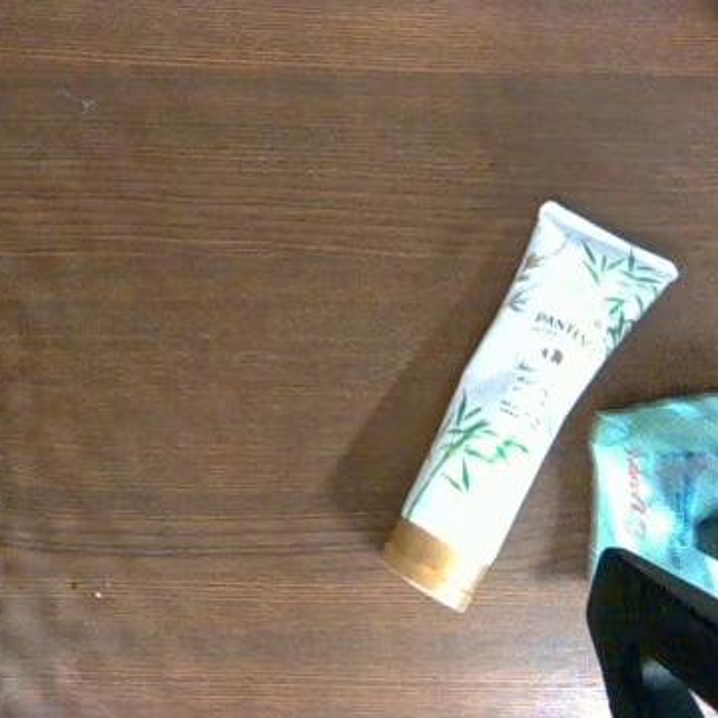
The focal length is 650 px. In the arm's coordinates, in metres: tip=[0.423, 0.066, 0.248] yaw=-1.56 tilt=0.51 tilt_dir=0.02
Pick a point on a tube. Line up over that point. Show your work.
Tube: pixel (589, 280)
Spot straight below the gripper: (276, 449)
Error right in the image ~ 0.162 m
Error up in the image ~ 0.090 m
Image right, in the arm's axes = (cos(yaw), sin(yaw)) = (cos(-1.56), sin(-1.56)) = (0.011, -1.000)
Image up, in the arm's axes = (-sin(yaw), cos(yaw)) = (1.000, 0.011)
Move = error right * image right + error up * image up = 0.162 * (0.011, -1.000) + 0.090 * (1.000, 0.011) = (0.092, -0.161) m
New position = tip + move = (0.423, 0.066) + (0.092, -0.161) = (0.515, -0.095) m
Distance to move = sqrt(0.092**2 + (-0.161)**2) = 0.185 m
Lined up before moving (within 0.02 m)? 0.185 >= 0.02, so no
